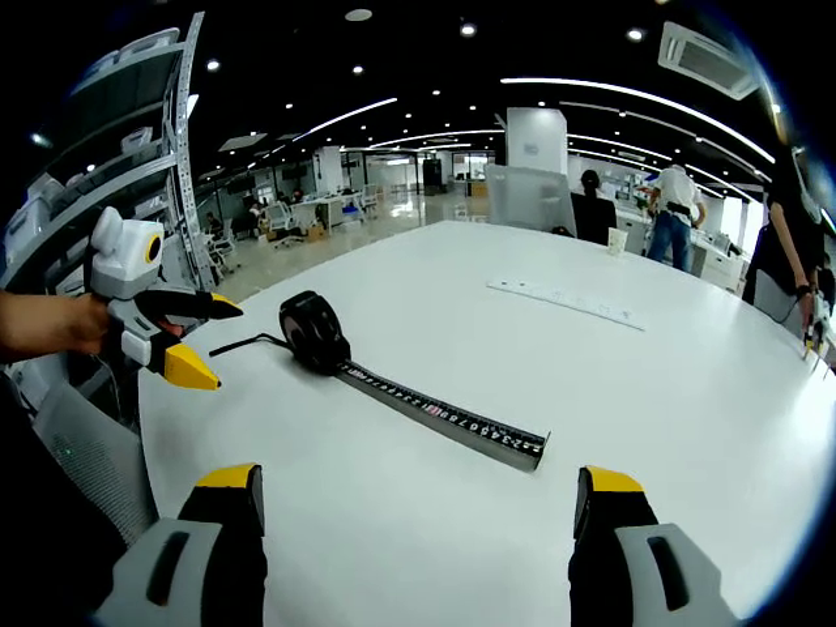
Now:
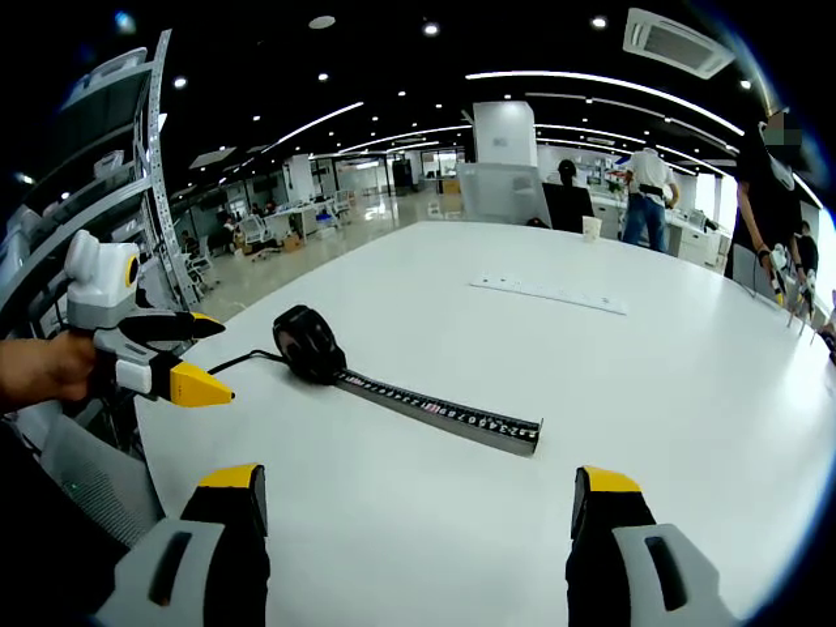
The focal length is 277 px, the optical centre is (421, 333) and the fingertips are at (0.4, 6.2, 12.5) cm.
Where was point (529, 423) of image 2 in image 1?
[534, 437]
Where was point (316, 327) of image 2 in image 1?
[322, 314]
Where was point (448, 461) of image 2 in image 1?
[444, 468]
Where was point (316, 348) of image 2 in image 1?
[320, 336]
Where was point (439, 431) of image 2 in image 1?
[439, 435]
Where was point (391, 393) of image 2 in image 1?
[392, 390]
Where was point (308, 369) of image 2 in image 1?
[311, 356]
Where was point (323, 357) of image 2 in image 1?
[326, 346]
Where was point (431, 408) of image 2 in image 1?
[433, 410]
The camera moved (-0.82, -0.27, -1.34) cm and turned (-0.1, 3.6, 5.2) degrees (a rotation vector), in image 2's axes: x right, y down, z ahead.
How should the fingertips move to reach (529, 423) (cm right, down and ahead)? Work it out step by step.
In image 1: (534, 437)
Lens distortion: too large to triangulate
Depth ~ 21.8 cm
Right of the camera ~ 9.4 cm
Down from the camera ~ 7.8 cm
From the fingertips = (right, down, depth) - fingertips = (9.4, 7.8, 21.8) - (0.4, 6.2, 12.5) = (9.0, 1.6, 9.3) cm
Between the fingers? no
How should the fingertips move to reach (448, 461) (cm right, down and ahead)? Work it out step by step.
In image 1: (444, 468)
Lens distortion: small
Corrected for the turn = (444, 468) rotated by (0.1, -3.6, -5.2) degrees = (439, 465)
Parallax in x = 439 - 448 = -9 px, too small to triangulate
Depth ~ 21.2 cm
Right of the camera ~ 2.3 cm
Down from the camera ~ 10.7 cm
From the fingertips = (right, down, depth) - fingertips = (2.3, 10.7, 21.2) - (0.4, 6.2, 12.5) = (1.9, 4.5, 8.7) cm
Between the fingers? no
